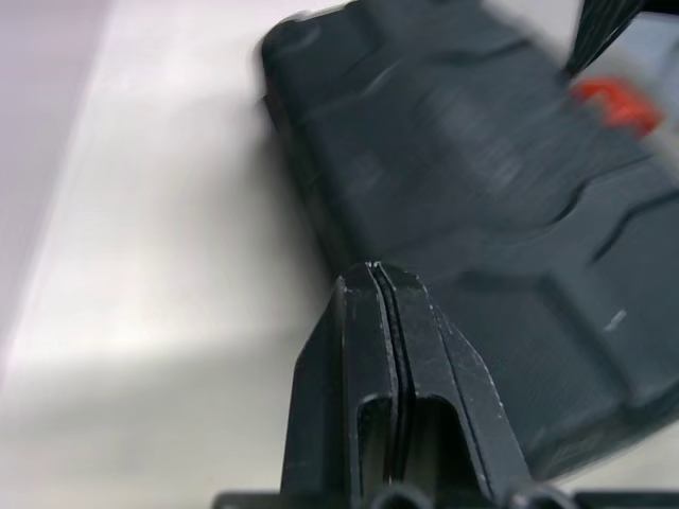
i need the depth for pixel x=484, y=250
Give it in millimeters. 141 mm
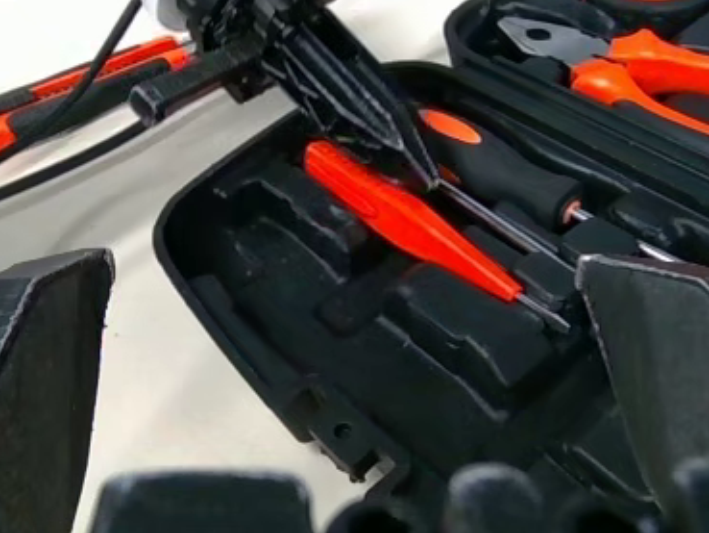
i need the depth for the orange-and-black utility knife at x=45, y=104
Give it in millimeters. 360 mm
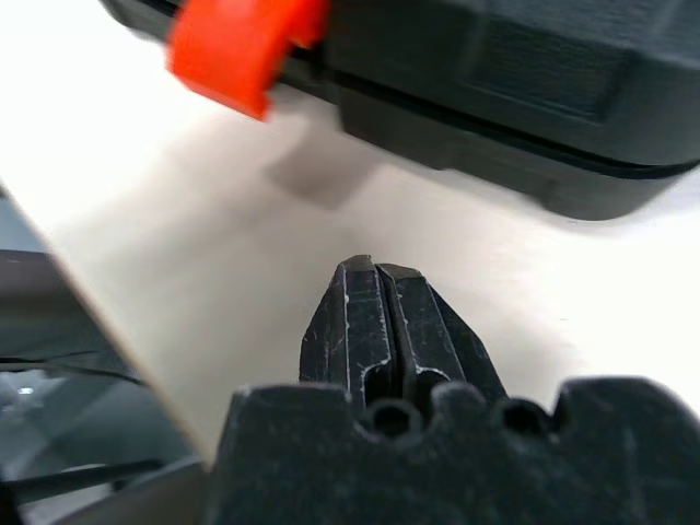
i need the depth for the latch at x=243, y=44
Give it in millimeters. 99 mm
